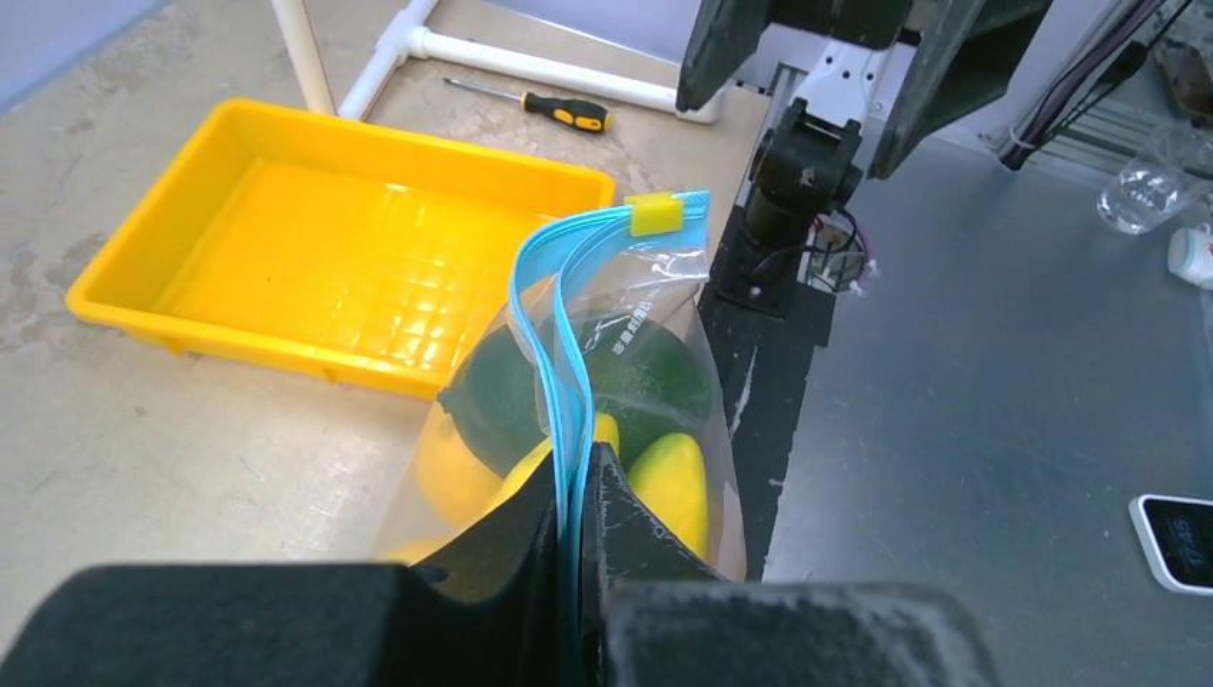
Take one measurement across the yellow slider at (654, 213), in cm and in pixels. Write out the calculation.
Real size ≈ 1.4 cm
Edge pixels: (631, 216), (682, 211)
Size in the image = √((682 - 631)² + (216 - 211)²) = 51 px
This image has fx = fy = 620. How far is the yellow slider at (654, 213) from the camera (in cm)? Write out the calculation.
Depth = focal length × real size / size in the image = 620 × 1.4 / 51 = 17.0 cm
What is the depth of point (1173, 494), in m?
0.529
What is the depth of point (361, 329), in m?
0.522
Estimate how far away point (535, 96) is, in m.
0.679
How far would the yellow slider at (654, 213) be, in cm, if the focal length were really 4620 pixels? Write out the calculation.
Depth = focal length × real size / size in the image = 4620 × 1.4 / 51 = 126.8 cm
